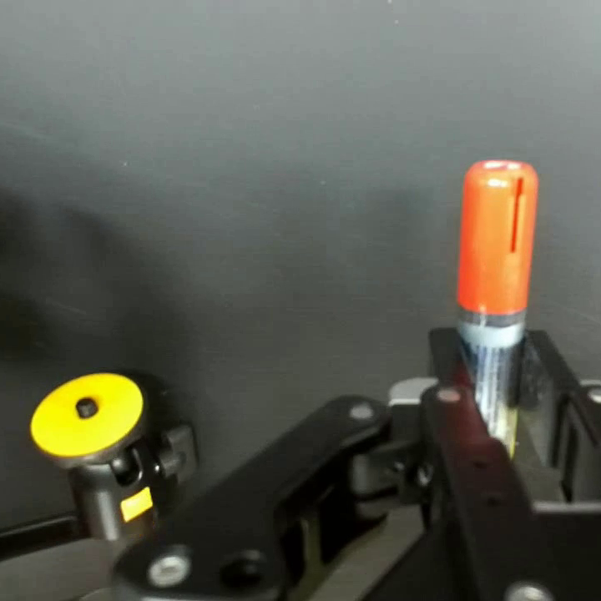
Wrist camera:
To reach the yellow disc, the red cap at (x=500, y=193) would have to move horizontally in the image, toward the left.
In image terms, the vertical direction the red cap at (x=500, y=193) must move to reach the yellow disc is down.
